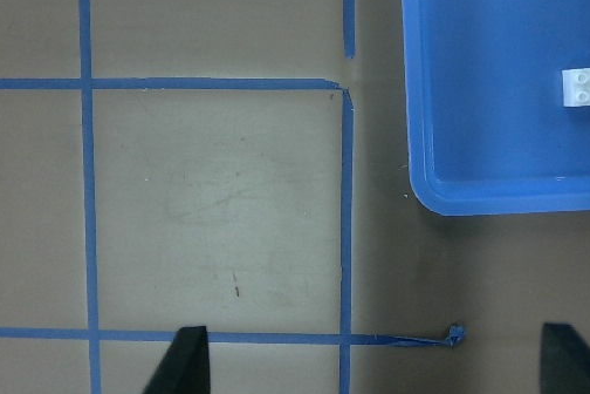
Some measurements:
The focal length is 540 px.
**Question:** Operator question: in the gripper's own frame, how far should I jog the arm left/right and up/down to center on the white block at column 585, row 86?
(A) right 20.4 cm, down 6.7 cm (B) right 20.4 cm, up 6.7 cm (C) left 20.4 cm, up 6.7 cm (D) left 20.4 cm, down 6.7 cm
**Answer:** (B)

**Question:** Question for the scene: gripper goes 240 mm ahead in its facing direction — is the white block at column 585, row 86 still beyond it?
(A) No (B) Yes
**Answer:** (B)

